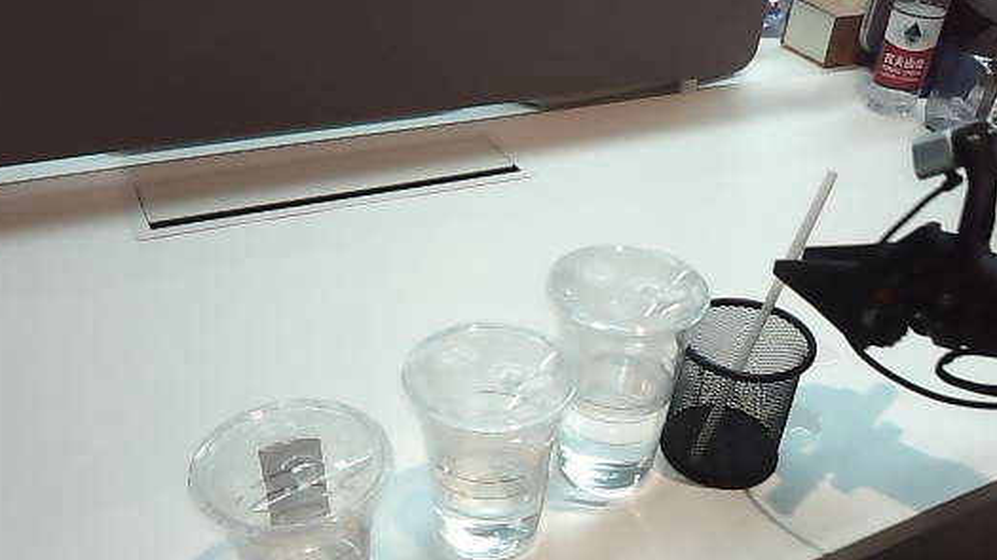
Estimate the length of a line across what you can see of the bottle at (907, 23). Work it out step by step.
Physical span ≈ 6.6 cm
Endpoints: (888, 18), (939, 33)
Apparent span = √((939 − 888)² + (33 − 18)²) = 53 px
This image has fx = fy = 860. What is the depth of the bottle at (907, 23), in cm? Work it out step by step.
Depth = focal length × physical span ÷ apparent span = 860 × 6.6 ÷ 53 = 107.1 cm
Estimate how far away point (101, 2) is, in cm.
77.5
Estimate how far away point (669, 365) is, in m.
0.51
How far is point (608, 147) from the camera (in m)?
1.01
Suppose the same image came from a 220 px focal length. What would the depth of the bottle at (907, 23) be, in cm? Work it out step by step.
Depth = focal length × physical span ÷ apparent span = 220 × 6.6 ÷ 53 = 27.4 cm
